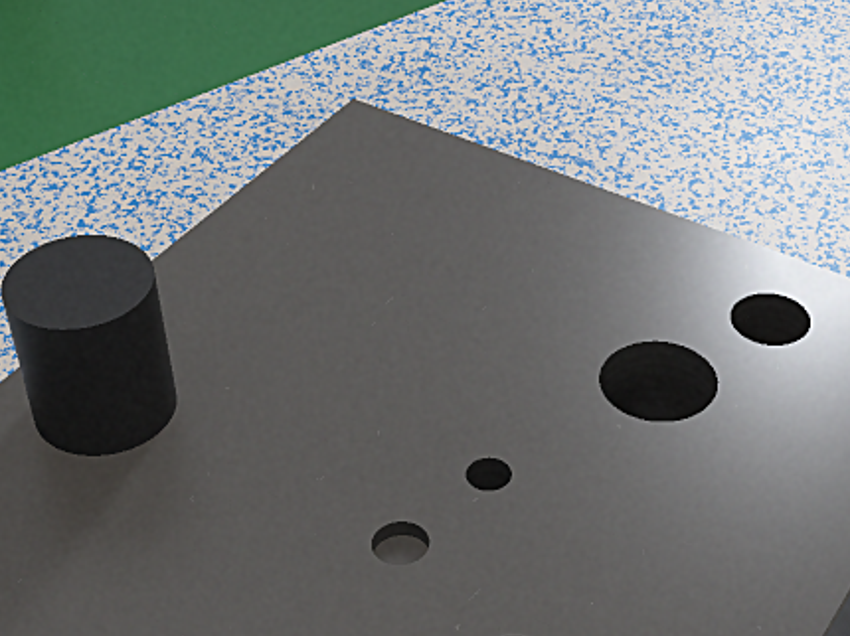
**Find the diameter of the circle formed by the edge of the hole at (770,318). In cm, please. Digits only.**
1.6

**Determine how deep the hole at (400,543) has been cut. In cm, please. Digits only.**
0.4

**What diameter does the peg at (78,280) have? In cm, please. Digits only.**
2.6

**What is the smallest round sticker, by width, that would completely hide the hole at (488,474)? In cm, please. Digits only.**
0.8

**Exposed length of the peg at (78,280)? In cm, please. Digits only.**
3.1

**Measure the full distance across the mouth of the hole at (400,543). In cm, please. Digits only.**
1.0

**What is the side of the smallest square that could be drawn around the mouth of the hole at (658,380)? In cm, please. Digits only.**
2.3

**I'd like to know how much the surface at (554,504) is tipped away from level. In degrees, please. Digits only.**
0

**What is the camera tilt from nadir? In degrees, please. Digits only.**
49

